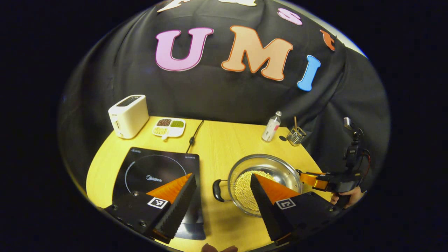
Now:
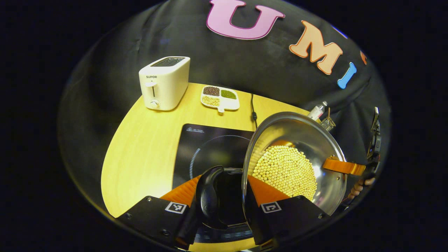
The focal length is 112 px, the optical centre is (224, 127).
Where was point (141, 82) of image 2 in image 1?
[110, 118]
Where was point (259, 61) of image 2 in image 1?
[201, 88]
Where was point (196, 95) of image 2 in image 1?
[151, 126]
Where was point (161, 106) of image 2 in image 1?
[124, 136]
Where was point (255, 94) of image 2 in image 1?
[207, 120]
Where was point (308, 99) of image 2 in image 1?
[268, 114]
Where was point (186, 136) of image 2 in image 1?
[128, 155]
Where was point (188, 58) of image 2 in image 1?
[143, 96]
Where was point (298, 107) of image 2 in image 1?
[261, 124]
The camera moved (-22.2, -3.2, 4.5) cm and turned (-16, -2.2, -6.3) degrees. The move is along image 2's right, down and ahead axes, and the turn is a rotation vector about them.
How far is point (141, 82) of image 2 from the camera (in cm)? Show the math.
In image 1: (110, 118)
Lens distortion: too large to triangulate
Estimated depth ≈ 22.6 cm
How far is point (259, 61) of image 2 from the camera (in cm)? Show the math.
In image 1: (201, 88)
Lens distortion: too large to triangulate
Estimated depth ≈ 39.4 cm
